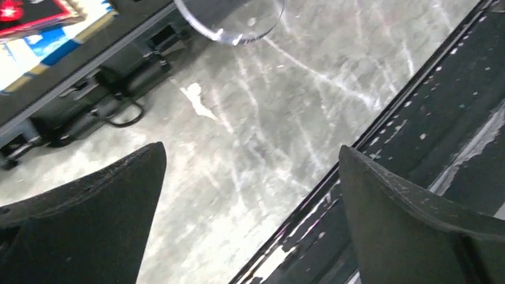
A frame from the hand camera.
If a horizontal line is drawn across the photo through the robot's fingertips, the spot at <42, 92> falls above it.
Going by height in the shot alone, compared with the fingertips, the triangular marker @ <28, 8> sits higher.
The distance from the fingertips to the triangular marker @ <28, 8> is 17.6 centimeters.
